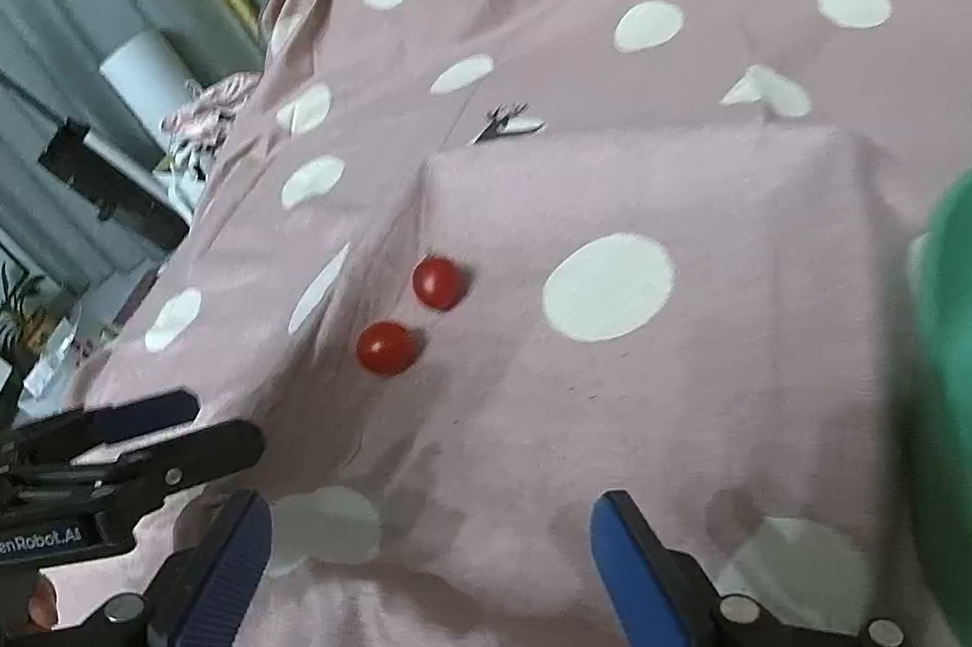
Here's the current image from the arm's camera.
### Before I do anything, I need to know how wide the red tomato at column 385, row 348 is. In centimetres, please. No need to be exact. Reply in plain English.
The span of the red tomato at column 385, row 348 from edge to edge is 3 centimeters.

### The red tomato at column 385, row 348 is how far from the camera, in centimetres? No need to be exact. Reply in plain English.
From the viewpoint of this photo, the red tomato at column 385, row 348 is 29 centimeters away.

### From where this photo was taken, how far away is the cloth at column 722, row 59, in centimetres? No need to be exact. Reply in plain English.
From where the picture was taken, the cloth at column 722, row 59 is about 34 centimeters away.

